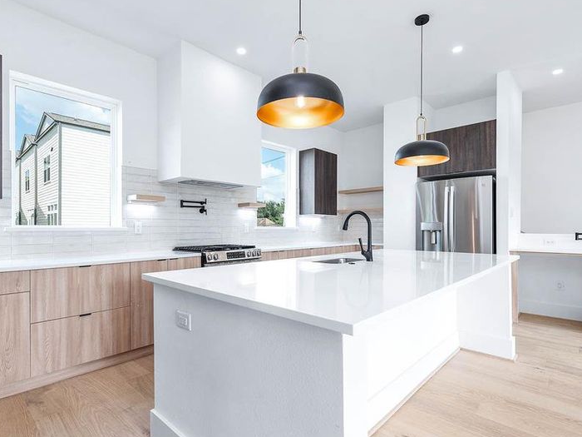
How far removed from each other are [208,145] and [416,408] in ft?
9.96

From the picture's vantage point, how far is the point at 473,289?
10.1ft

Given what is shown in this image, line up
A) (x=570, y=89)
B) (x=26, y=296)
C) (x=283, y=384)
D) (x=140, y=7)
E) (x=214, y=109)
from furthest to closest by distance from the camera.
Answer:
(x=570, y=89) > (x=214, y=109) > (x=140, y=7) > (x=26, y=296) > (x=283, y=384)

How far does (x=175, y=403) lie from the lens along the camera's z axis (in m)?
1.56

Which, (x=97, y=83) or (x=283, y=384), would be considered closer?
(x=283, y=384)

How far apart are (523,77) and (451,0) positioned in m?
2.02

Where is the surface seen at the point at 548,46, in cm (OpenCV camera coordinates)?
(261, -175, 357)

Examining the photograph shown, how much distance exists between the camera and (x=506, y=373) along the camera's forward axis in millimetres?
2603

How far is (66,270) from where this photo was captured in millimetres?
2431

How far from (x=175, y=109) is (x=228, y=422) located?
306 cm

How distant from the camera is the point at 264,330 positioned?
1.14 meters

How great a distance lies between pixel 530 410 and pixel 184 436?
6.78ft

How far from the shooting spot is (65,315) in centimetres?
240

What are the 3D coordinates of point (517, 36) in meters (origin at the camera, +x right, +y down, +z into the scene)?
(2.19, -1.76, 3.40)

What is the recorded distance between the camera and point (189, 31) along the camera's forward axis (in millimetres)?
3213

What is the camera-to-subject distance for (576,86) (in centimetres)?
433

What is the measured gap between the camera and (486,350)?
2945mm

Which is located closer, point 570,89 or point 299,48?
point 299,48

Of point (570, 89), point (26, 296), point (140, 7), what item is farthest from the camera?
point (570, 89)

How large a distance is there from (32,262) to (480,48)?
463 centimetres

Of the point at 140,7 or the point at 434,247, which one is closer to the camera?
the point at 140,7

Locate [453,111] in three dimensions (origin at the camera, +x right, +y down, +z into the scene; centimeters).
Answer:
(243, -160, 517)

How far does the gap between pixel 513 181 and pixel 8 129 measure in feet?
17.5
